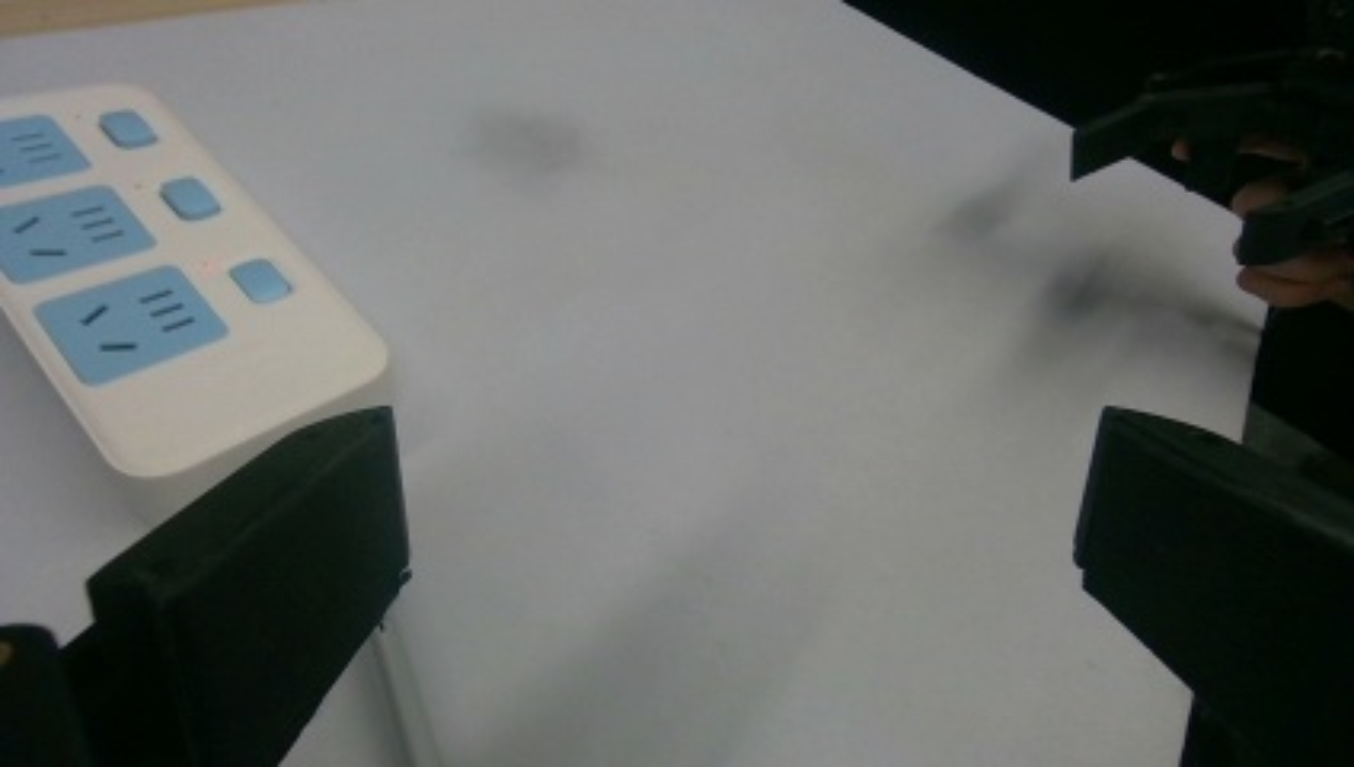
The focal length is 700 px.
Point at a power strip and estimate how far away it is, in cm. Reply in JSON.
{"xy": [196, 337], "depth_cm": 18.6}
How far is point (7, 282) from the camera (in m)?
0.181
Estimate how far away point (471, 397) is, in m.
0.232
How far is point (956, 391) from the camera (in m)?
0.298
